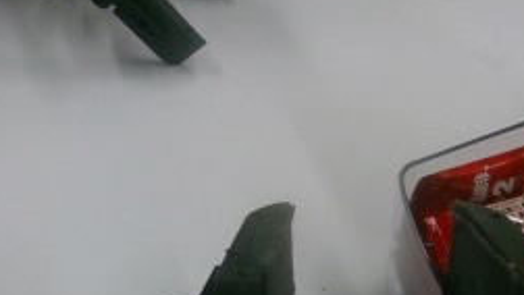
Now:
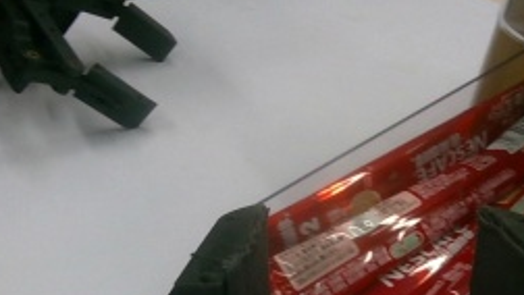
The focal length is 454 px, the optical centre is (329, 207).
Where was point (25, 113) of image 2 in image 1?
[58, 22]
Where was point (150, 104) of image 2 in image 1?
[199, 41]
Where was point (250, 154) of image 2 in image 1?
[301, 123]
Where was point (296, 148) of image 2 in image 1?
[354, 127]
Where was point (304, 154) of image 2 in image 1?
[363, 137]
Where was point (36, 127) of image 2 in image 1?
[66, 41]
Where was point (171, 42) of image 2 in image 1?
out of view
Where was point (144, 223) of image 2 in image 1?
[166, 178]
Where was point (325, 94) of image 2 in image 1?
[396, 72]
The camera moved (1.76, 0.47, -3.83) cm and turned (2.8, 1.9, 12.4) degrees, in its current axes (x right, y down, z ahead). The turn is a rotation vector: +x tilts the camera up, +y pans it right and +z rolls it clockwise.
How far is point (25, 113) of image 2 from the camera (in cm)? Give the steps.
Match in image 1: (58, 22)
Lens distortion: small
Without the rotation = (58, 22) rotated by (-2.8, -1.9, -12.4) degrees = (10, 107)
Disparity in x = 10 - 25 = -15 px
Pixels from centre = 10 - 329 = -319 px
Depth = (focal length * move right - pixels from centre * move ahead) / disparity = (454 * 1.76 - (-319) * (-3.83)) / (-15) = (799.04 - 1221.77) / (-15) = -422.73 / (-15) = 28.2 cm
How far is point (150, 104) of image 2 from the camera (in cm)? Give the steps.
Match in image 1: (199, 41)
Lens distortion: small
Without the rotation = (199, 41) rotated by (-2.8, -1.9, -12.4) degrees = (154, 97)
Disparity in y = 97 - 104 = -7 px, too small to triangulate
Estimated depth ≈ 26.9 cm
